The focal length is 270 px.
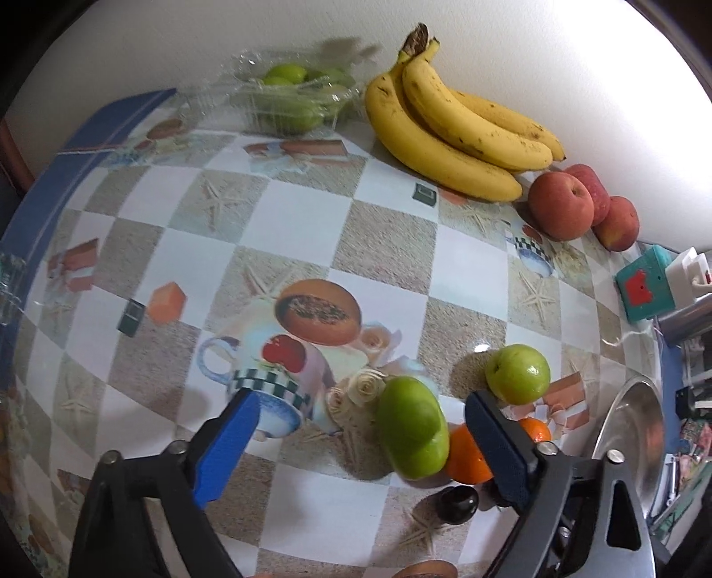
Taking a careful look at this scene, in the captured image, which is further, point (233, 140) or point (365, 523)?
point (233, 140)

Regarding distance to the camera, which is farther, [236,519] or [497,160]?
[497,160]

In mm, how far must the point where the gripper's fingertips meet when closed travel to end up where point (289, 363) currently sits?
46

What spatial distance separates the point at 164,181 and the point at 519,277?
31.4 cm

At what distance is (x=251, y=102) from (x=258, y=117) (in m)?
0.029

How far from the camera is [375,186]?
20.2cm

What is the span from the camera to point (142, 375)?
131 millimetres

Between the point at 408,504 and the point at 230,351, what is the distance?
0.142 m

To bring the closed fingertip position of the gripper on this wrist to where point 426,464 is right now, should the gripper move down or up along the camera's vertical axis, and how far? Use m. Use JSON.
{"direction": "down", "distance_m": 0.040}

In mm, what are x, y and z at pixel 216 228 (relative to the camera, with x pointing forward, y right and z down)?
(169, -103, -60)

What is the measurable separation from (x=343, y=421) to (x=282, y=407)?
35mm

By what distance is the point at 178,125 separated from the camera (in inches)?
8.07

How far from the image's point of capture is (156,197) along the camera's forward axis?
0.166 m

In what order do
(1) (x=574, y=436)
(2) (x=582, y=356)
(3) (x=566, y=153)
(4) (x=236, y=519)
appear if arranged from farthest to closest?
(3) (x=566, y=153)
(2) (x=582, y=356)
(1) (x=574, y=436)
(4) (x=236, y=519)

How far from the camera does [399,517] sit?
0.429 feet

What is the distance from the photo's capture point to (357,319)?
0.546 feet

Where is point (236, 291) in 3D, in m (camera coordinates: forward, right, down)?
(0.160, -0.078, -0.014)

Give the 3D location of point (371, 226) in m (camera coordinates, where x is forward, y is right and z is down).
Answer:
(0.187, 0.007, -0.061)

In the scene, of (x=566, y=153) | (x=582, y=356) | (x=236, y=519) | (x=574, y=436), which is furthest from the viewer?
(x=566, y=153)

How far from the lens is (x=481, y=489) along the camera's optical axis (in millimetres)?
142

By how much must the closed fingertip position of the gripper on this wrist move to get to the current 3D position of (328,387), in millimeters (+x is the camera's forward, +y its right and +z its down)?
(21, -18, 8)

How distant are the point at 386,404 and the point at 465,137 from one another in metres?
0.206

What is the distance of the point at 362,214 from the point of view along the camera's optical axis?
190 millimetres

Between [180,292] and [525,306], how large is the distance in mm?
253

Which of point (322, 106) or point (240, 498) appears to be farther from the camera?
point (322, 106)

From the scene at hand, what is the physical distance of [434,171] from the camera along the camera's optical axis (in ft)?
0.664

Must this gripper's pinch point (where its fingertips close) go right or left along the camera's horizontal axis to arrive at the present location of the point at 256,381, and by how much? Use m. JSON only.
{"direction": "left", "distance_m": 0.059}
